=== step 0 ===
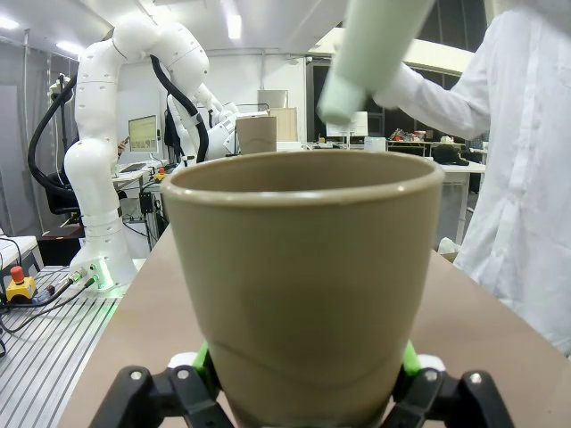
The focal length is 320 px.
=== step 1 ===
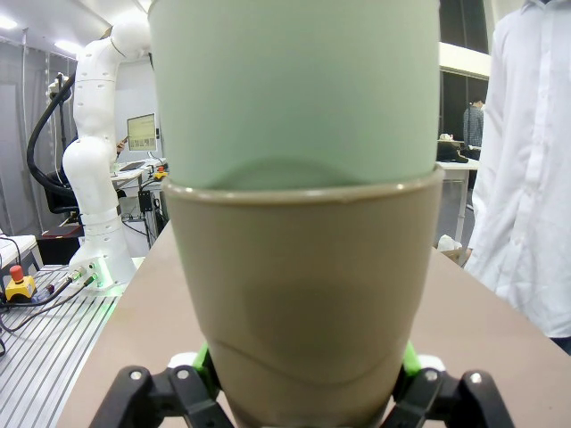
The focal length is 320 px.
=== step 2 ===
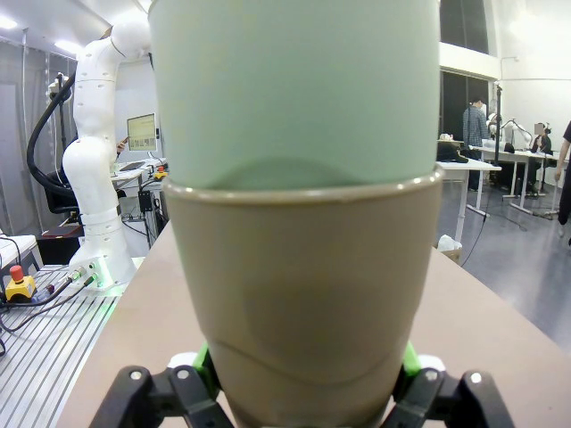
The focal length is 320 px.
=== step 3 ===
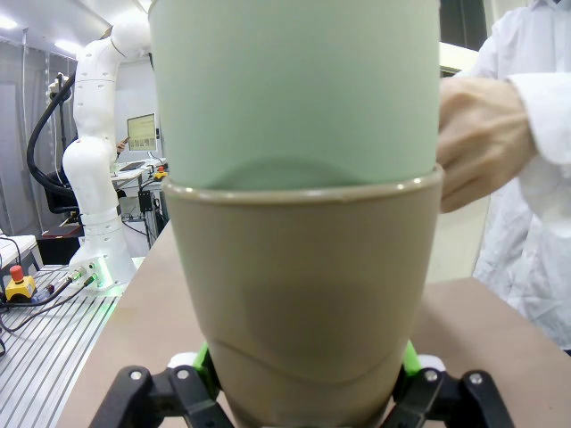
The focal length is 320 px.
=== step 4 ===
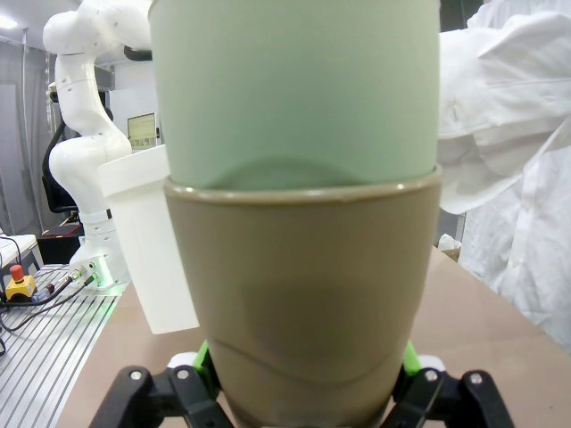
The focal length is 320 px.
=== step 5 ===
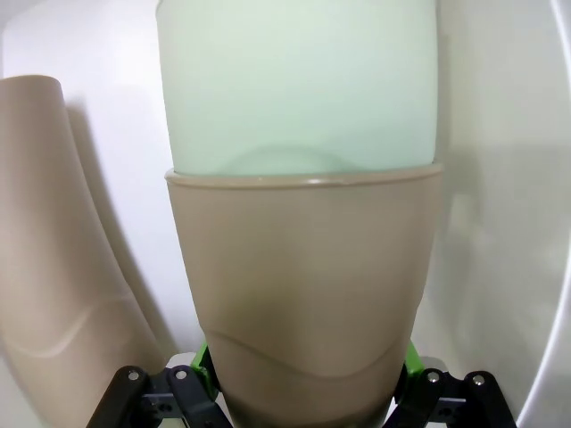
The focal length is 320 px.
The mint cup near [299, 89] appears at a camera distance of 5.2 centimetres.
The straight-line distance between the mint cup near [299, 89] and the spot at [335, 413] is 8.5 centimetres.
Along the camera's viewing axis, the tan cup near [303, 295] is 6.4 centimetres out.
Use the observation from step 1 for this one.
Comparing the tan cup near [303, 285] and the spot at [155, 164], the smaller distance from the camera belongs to the tan cup near [303, 285].
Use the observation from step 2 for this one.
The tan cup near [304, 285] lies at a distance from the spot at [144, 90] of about 484.8 centimetres.
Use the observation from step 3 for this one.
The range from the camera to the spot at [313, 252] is 6.0 centimetres.
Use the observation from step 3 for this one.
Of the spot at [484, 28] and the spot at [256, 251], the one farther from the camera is the spot at [484, 28].
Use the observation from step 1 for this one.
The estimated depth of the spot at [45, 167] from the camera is 361.7 centimetres.
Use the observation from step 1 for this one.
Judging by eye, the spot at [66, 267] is 88.2 centimetres from the camera.
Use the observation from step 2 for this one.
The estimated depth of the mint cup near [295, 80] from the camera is 5.0 centimetres.
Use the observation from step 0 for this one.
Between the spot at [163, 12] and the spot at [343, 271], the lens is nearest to the spot at [343, 271].
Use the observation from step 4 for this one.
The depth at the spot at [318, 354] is 7.4 centimetres.
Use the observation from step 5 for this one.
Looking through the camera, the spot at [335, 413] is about 8.2 centimetres away.
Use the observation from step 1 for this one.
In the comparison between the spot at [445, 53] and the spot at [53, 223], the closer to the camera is the spot at [53, 223].
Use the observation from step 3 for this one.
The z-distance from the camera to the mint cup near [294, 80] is 5.1 centimetres.
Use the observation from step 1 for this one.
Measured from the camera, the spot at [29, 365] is 45.6 centimetres away.
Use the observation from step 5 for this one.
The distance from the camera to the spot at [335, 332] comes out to 6.9 centimetres.
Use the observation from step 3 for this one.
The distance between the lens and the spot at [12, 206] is 301.8 centimetres.
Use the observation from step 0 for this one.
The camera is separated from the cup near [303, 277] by 6.3 centimetres.
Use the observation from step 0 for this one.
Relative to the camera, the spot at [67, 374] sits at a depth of 46.1 centimetres.
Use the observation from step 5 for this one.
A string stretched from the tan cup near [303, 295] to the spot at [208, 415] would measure 4.8 centimetres.
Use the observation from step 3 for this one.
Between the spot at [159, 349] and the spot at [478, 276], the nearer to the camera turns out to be the spot at [159, 349].
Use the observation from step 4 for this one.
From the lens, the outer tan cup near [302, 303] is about 6.8 centimetres away.
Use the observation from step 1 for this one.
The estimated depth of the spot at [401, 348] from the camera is 8.3 centimetres.
